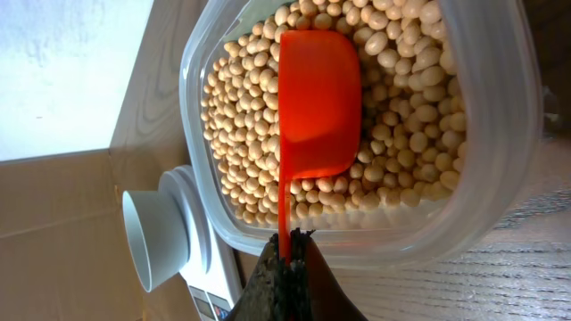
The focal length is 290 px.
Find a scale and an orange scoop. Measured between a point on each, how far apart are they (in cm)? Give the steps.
Scale: at (209, 272), depth ≈ 33.8 cm
Orange scoop: at (319, 75), depth ≈ 10.4 cm
Difference in the image plane ≈ 19.1 cm
Depth difference = 33.8 - 10.4 = 23.4 cm
Distance = √(difference in the image plane² + depth difference²) = √(19.1² + 23.4²) = 30.2 cm
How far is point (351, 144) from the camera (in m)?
0.107
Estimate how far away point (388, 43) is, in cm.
9.9
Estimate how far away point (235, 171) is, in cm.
16.1
